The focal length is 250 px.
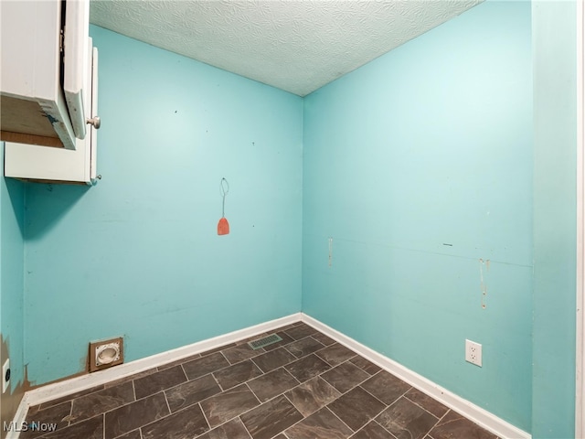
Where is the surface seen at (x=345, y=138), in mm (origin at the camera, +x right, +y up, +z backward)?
(491, 743, -2275)

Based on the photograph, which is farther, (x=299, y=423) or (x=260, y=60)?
(x=260, y=60)

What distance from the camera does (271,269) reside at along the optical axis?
2555 mm

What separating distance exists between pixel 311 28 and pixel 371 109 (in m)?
0.75

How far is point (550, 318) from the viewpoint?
0.81 m

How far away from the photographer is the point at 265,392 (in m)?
1.65

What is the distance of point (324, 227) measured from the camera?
8.26 feet

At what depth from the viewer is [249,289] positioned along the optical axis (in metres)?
2.41

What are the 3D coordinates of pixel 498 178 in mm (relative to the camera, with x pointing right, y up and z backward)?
(1162, 229, -1397)

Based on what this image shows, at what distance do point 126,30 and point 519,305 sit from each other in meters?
2.99

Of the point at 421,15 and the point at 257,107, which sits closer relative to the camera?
the point at 421,15

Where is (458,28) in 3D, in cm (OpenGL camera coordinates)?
(104, 119, -155)

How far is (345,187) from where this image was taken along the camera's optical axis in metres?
2.29

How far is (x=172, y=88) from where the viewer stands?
6.46ft

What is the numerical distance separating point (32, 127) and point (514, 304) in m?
2.13

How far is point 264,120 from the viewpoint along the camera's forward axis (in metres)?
2.47

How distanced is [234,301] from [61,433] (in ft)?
4.17

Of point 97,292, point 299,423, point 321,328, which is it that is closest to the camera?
point 299,423

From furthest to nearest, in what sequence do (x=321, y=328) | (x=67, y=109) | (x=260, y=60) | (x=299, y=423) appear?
(x=321, y=328), (x=260, y=60), (x=299, y=423), (x=67, y=109)

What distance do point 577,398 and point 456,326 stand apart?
2.72 feet

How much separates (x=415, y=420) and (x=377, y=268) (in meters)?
0.96

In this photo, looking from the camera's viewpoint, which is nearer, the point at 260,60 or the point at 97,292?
the point at 97,292

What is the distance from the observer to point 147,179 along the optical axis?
1.89 meters
